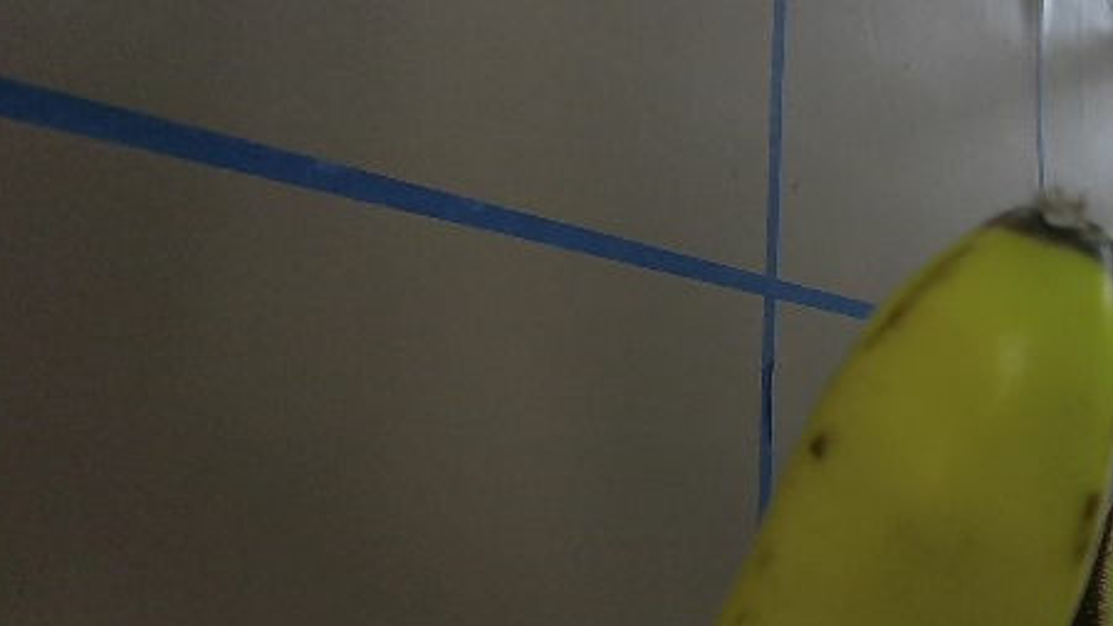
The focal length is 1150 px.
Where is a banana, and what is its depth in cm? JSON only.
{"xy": [911, 580], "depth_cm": 11.0}
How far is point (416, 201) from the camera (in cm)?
40.1
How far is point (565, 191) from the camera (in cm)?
46.4
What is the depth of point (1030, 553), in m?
0.111
